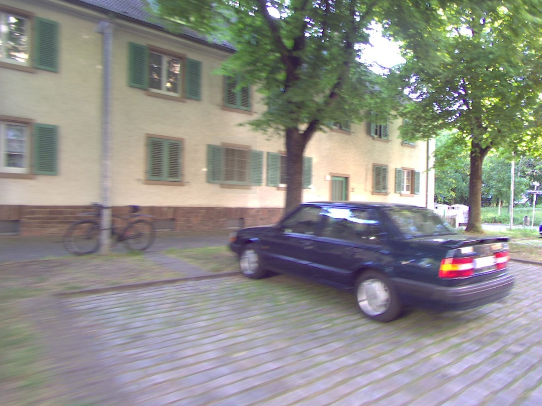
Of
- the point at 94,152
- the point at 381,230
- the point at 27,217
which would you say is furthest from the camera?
the point at 94,152

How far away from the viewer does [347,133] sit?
1851 cm

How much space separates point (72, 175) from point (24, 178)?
1132mm

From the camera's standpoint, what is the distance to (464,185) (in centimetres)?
5052

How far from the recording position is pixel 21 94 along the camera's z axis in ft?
36.3

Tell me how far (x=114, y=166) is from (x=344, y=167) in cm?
1032

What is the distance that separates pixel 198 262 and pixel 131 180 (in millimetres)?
6121

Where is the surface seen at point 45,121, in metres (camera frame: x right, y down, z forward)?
(-6.21, -2.17, 11.37)

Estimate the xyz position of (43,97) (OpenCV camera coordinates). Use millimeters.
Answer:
(-6249, -2798, 11311)

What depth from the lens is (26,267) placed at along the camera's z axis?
22.1 feet

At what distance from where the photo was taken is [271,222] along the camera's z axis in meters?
7.14

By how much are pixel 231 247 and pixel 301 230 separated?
6.43 feet

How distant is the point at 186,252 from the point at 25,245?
145 inches

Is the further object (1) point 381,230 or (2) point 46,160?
(2) point 46,160

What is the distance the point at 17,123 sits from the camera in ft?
36.5

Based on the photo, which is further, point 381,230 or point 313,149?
point 313,149

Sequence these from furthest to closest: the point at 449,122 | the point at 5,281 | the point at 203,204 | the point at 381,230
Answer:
the point at 449,122, the point at 203,204, the point at 5,281, the point at 381,230

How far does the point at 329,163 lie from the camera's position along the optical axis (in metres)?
17.9

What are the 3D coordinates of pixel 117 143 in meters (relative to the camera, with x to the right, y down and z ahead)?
(-4.68, -1.76, 12.43)

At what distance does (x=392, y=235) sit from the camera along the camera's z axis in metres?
4.55

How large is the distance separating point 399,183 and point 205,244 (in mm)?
14412

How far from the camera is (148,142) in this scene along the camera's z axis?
12966 mm

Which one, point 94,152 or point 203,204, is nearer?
point 94,152
